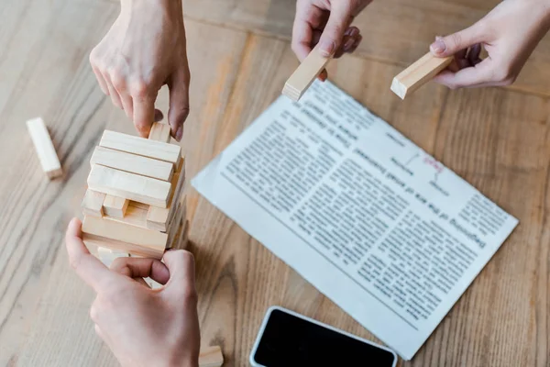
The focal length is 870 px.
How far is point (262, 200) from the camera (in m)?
0.930
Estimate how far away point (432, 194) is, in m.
0.948
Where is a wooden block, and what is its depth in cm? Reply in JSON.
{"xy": [129, 185], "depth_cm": 72.1}
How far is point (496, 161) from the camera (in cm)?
96.8
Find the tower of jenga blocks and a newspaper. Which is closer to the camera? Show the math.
Tower of jenga blocks: pixel (135, 196), depth ≈ 72.3 cm
Newspaper: pixel (357, 211), depth ≈ 93.2 cm
Compare the depths: 72.3 < 93.2
Closer to the camera: tower of jenga blocks
